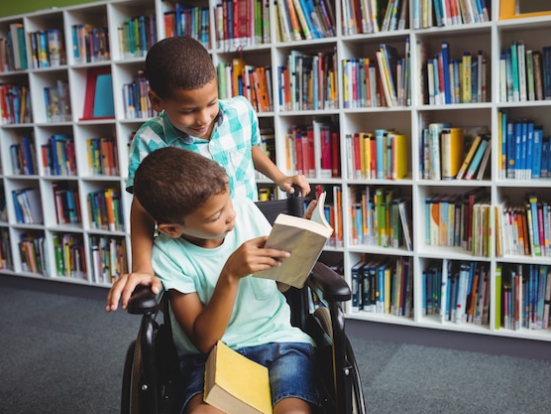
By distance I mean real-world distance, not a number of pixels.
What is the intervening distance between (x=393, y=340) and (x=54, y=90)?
2680 millimetres

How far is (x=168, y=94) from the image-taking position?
149 centimetres

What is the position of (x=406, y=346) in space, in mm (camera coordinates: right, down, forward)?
(648, 689, 2850)

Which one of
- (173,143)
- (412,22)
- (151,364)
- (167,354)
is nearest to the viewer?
(151,364)

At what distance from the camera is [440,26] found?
257cm

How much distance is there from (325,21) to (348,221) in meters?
1.01

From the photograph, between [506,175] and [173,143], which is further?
[506,175]

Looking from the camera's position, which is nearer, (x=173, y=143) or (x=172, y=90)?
(x=172, y=90)

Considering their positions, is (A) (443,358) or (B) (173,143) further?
(A) (443,358)

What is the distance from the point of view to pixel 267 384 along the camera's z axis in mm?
1308

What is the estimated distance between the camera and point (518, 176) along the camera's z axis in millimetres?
2571

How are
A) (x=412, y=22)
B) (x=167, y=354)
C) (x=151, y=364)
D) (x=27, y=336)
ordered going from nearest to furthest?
(x=151, y=364), (x=167, y=354), (x=412, y=22), (x=27, y=336)

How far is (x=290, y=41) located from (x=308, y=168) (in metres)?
0.65

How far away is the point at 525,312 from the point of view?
263 cm

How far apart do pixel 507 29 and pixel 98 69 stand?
2458 mm

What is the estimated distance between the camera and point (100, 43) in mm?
3583

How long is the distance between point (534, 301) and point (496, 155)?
0.68 metres

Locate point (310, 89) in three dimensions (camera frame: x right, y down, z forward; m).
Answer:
(0.18, -0.60, 2.97)

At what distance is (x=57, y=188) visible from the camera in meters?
4.01

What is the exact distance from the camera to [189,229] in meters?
1.31

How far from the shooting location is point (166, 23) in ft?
10.9

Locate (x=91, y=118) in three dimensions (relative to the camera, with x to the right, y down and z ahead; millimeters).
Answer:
(-1164, -559, 3690)

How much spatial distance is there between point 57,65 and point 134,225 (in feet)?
8.75
